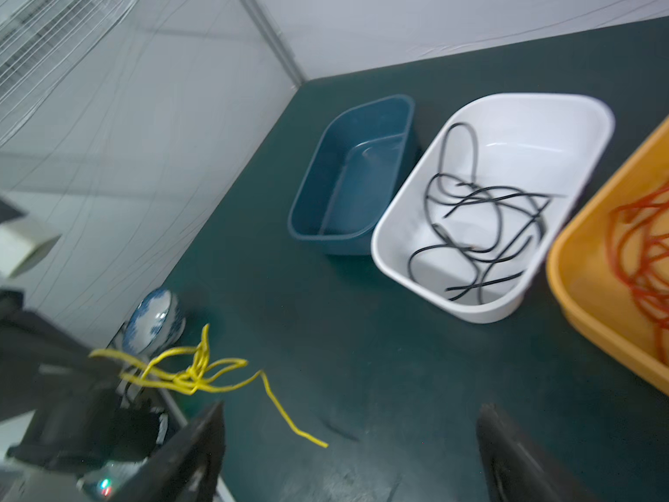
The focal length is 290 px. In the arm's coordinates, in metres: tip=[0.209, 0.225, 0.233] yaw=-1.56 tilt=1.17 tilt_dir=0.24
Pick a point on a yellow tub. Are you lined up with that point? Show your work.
Yellow tub: pixel (601, 308)
Going straight down, the gripper lands at: (471, 460)
Error right in the image ≈ 0.135 m
Error up in the image ≈ 0.098 m
Image right, in the arm's axes = (cos(yaw), sin(yaw)) = (cos(-1.56), sin(-1.56)) = (0.011, -1.000)
Image up, in the arm's axes = (-sin(yaw), cos(yaw)) = (1.000, 0.011)
Move = error right × image right + error up × image up = 0.135 × (0.011, -1.000) + 0.098 × (1.000, 0.011) = (0.099, -0.134) m
New position = tip + move = (0.209, 0.225) + (0.099, -0.134) = (0.308, 0.091) m
Distance to move = √(0.099² + (-0.134)²) = 0.167 m
Lined up (within 0.02 m)? 0.167 ≥ 0.02, so no
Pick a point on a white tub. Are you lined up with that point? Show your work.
White tub: pixel (543, 134)
Going straight down, the gripper lands at: (471, 460)
Error right in the image ≈ 0.157 m
Error up in the image ≈ 0.288 m
Image right, in the arm's axes = (cos(yaw), sin(yaw)) = (cos(-1.56), sin(-1.56)) = (0.011, -1.000)
Image up, in the arm's axes = (-sin(yaw), cos(yaw)) = (1.000, 0.011)
Move = error right × image right + error up × image up = 0.157 × (0.011, -1.000) + 0.288 × (1.000, 0.011) = (0.290, -0.154) m
New position = tip + move = (0.209, 0.225) + (0.290, -0.154) = (0.499, 0.071) m
Distance to move = √(0.290² + (-0.154)²) = 0.328 m
Lined up (within 0.02 m)? 0.328 ≥ 0.02, so no
